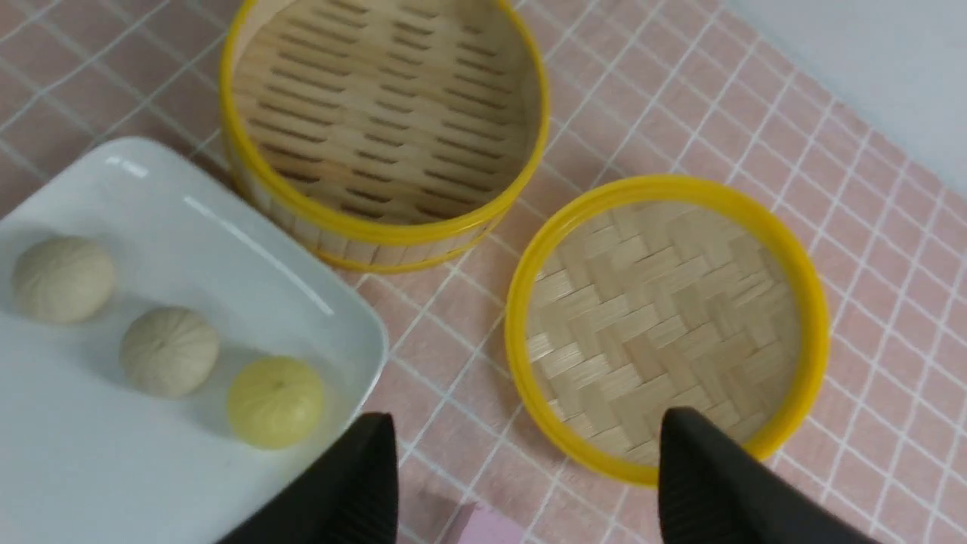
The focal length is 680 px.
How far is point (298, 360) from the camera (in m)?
0.427
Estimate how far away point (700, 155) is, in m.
0.604
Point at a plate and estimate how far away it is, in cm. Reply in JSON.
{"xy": [129, 469], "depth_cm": 40.4}
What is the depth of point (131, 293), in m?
0.436
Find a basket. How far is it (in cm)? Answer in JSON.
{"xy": [387, 115], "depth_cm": 50.2}
